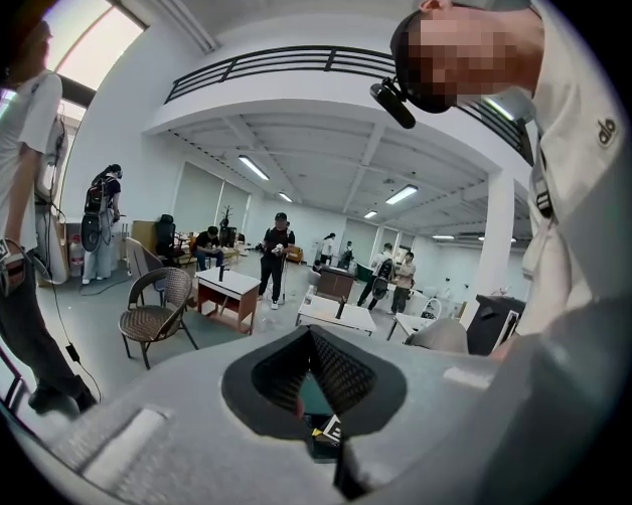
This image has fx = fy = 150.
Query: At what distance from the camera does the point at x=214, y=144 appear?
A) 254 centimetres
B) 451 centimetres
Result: A
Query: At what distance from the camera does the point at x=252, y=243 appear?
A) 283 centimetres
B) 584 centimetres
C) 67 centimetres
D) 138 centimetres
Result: B
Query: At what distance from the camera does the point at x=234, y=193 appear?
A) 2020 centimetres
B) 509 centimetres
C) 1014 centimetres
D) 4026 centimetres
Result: B
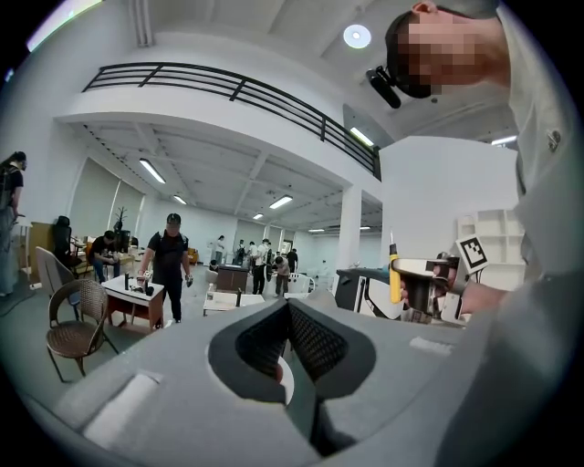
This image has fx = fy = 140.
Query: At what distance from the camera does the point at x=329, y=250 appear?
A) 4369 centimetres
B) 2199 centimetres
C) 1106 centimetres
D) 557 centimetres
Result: D
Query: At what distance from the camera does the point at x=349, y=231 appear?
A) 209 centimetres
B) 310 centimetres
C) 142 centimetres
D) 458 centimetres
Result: A
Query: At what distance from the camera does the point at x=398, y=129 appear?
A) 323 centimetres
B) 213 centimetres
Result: A
